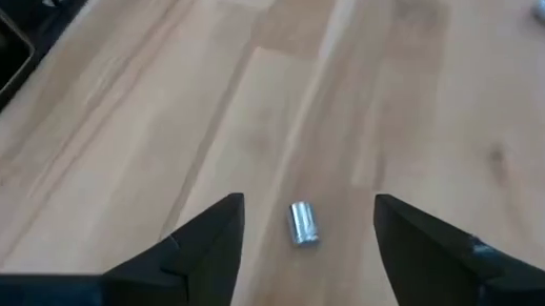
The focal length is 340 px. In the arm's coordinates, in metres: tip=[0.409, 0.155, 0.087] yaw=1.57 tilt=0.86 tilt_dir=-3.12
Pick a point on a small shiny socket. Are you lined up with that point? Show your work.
Small shiny socket: at (302, 215)
Going straight down, the gripper lands at: (304, 255)
Error right in the image: about -0.001 m
Error up in the image: about 0.022 m
Image right, in the arm's axes = (cos(yaw), sin(yaw)) = (cos(1.57), sin(1.57)) = (0.001, 1.000)
Image up, in the arm's axes = (-sin(yaw), cos(yaw)) = (-1.000, 0.001)
Move = error right * image right + error up * image up = -0.001 * (0.001, 1.000) + 0.022 * (-1.000, 0.001) = (-0.022, -0.001) m
Target = tip + move = (0.409, 0.155) + (-0.022, -0.001) = (0.387, 0.154) m
Length of the move = sqrt((-0.022)^2 + (-0.001)^2) = 0.022 m
Lined up (within 0.02 m)? 0.022 >= 0.02, so no
